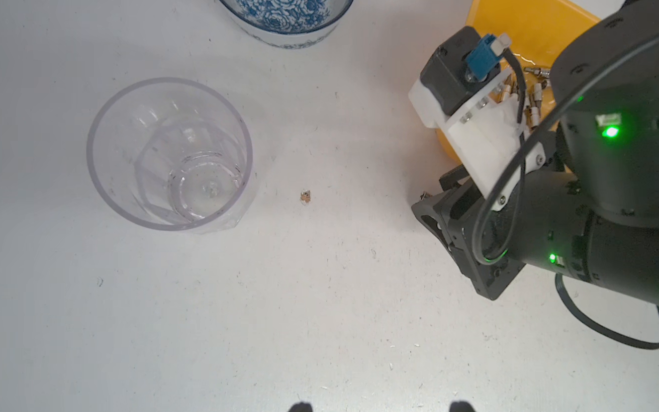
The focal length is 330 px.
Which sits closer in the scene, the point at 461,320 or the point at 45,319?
the point at 45,319

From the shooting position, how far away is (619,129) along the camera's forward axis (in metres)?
0.11

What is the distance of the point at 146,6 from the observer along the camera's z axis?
298 millimetres

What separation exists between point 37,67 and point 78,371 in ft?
0.71

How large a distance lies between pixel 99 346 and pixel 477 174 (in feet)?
0.93

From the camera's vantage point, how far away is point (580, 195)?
0.514 feet

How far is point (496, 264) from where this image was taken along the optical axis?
21.0 cm

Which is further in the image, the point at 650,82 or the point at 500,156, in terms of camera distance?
the point at 500,156

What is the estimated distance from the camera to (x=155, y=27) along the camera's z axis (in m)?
0.30

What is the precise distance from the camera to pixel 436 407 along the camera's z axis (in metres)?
0.29

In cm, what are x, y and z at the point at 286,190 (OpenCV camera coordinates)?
(-3.6, -1.1, 29.3)

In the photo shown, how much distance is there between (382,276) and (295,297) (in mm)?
79

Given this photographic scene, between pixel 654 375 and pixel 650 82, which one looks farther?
pixel 654 375

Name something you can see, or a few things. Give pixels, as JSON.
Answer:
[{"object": "clear cup", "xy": [168, 156]}]

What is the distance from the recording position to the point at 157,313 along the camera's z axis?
26.2 centimetres

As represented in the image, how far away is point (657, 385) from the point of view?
0.33 meters

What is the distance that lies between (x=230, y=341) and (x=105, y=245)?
0.380 ft

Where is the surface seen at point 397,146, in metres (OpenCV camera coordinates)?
(0.066, -0.053, 0.317)
